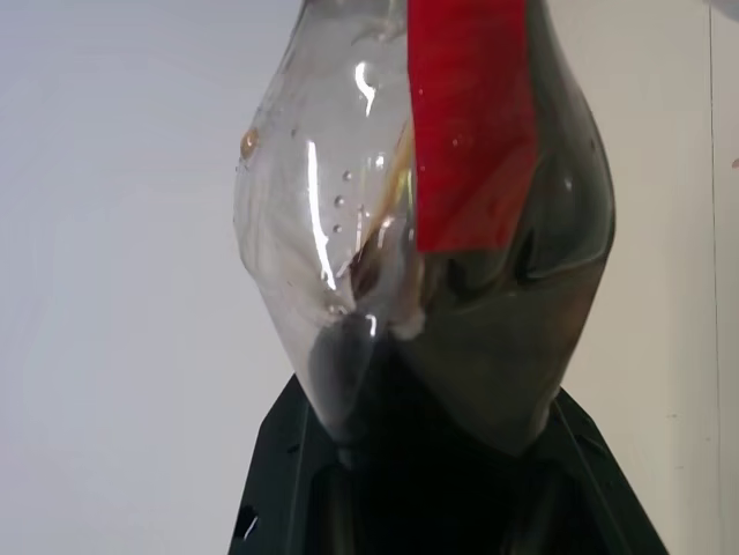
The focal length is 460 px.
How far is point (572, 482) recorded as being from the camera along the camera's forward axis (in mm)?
66

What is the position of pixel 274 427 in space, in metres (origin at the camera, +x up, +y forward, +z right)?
(-0.023, 0.071, -0.015)

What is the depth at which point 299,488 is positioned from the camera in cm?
6.0

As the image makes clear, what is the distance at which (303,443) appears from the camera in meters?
0.067

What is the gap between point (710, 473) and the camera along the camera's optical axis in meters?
0.230

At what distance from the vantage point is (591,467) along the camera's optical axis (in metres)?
0.067

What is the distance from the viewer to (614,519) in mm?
60

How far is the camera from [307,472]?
0.063 meters

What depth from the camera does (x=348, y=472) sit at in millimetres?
65

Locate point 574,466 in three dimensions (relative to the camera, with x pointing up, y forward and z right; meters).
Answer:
(-0.028, 0.067, 0.031)

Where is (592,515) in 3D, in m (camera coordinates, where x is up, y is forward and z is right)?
(-0.032, 0.061, 0.030)

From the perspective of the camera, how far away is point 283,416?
0.072 meters
